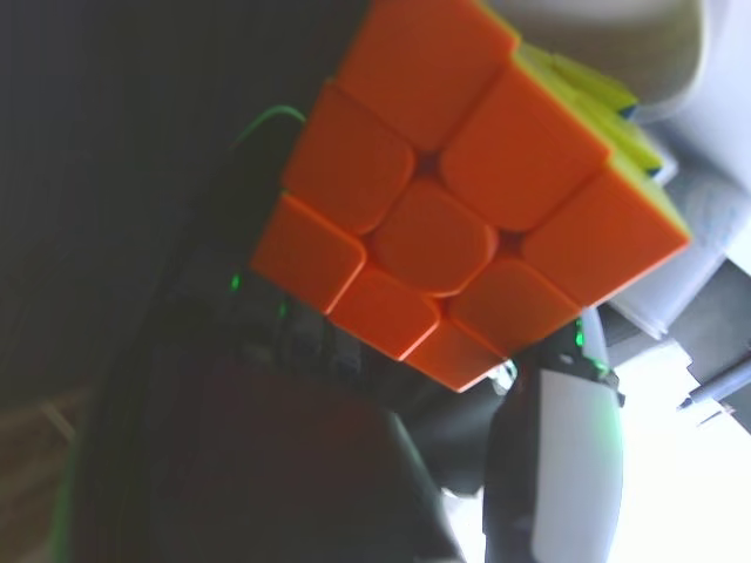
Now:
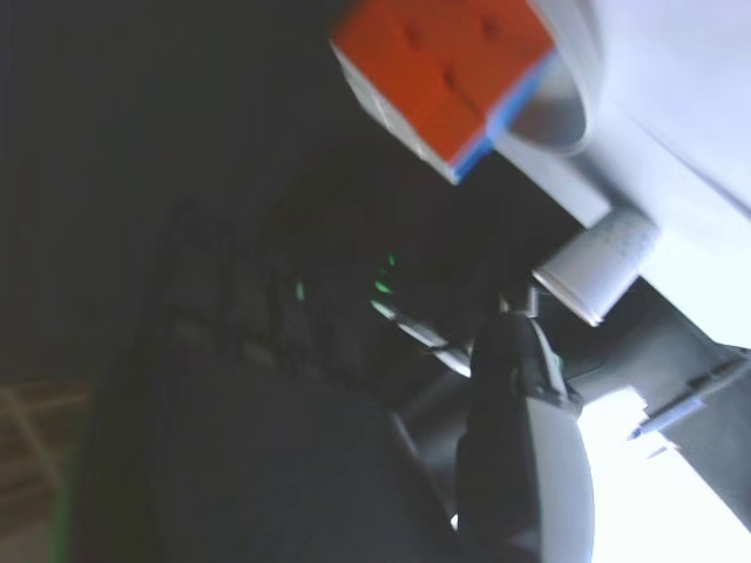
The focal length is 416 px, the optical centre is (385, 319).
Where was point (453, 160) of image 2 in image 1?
moved
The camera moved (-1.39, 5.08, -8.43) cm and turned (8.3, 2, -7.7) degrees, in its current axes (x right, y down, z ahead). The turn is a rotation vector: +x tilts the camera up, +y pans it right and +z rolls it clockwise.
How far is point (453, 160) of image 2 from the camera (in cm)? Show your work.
In image 1: it moved, so can't triangulate
Depth ≈ 18.8 cm
